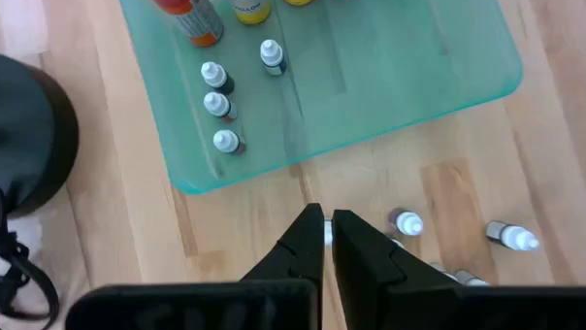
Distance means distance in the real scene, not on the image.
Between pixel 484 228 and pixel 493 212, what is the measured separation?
0.016 m

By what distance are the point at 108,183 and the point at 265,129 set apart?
15.3 cm

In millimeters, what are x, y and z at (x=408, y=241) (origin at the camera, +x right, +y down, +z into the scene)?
(101, 66, 269)

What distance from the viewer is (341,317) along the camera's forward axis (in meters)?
0.270

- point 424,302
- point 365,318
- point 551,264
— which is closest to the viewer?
point 424,302

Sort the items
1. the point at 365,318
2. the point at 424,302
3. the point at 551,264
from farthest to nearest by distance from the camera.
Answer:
the point at 551,264, the point at 365,318, the point at 424,302

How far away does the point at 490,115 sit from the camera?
0.268 metres

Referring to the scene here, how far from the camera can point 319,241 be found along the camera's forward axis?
0.077 m

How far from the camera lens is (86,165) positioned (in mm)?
294

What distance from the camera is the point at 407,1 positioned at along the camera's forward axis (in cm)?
27.9

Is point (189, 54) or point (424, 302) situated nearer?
point (424, 302)

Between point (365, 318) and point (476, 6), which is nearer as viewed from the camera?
point (365, 318)

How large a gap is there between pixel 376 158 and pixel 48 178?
0.284 m

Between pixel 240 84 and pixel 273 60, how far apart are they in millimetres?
50

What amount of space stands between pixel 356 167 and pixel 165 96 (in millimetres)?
186

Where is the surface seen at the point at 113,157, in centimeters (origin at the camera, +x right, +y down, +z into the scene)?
(-16.6, -0.7, 29.2)

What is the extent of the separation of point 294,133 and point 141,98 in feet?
0.480

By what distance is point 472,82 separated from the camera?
0.889 feet

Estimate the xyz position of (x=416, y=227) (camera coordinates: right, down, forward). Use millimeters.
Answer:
(89, 45, 223)

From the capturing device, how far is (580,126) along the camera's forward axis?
261mm

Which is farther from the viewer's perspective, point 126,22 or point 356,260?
point 126,22

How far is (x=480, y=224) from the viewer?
265 millimetres

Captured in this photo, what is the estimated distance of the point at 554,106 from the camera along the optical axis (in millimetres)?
264
